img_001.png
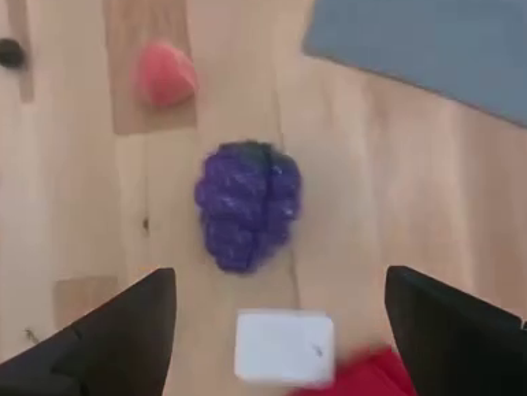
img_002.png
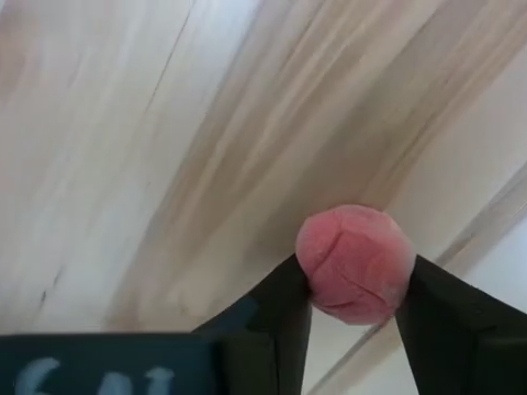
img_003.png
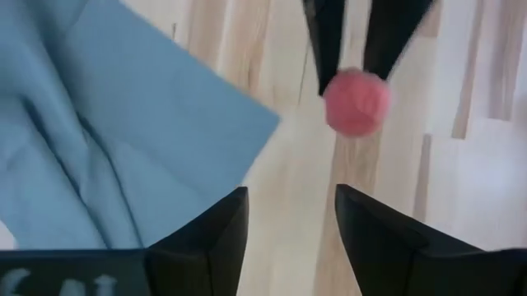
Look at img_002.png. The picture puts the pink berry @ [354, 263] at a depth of 3.3 inches.
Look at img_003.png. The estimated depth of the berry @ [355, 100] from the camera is 4.1 inches.
